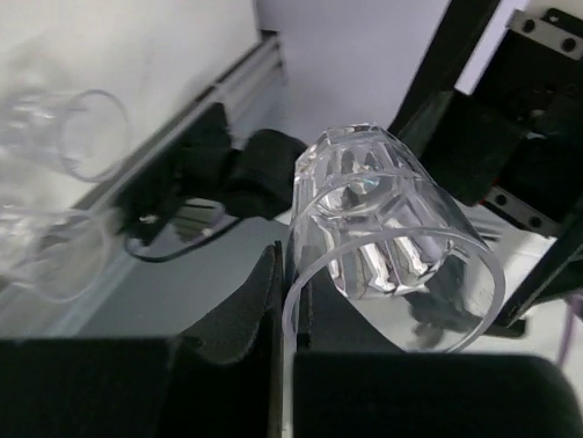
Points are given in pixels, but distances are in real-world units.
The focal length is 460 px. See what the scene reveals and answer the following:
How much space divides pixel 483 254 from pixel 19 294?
36.5 cm

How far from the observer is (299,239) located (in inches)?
4.98

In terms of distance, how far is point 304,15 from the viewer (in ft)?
2.13

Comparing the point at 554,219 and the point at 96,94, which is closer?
the point at 554,219

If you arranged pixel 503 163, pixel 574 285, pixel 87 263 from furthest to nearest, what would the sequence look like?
pixel 87 263
pixel 503 163
pixel 574 285

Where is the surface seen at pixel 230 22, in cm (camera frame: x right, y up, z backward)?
(-7.7, 24.8, -56.6)

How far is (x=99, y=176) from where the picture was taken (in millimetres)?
419

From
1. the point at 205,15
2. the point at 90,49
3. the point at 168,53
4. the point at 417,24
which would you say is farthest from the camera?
the point at 417,24

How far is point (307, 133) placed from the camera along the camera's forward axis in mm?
804

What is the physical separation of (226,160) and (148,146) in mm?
80

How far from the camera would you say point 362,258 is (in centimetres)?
14.6

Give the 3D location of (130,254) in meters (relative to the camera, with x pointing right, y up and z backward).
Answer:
(-0.164, -0.036, -0.473)

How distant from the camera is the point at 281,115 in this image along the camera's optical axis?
2.510 ft

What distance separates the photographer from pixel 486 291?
12.5 centimetres

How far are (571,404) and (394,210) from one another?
0.09 meters

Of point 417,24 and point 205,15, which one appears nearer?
point 205,15

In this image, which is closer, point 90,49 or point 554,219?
point 554,219

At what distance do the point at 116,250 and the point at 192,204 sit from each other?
124 mm

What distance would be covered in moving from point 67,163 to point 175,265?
0.20m

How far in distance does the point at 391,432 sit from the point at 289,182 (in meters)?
0.42

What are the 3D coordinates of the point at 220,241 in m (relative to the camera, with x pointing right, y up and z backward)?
(-0.099, -0.031, -0.651)

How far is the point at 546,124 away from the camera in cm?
20.3

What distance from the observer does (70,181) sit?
0.39 meters
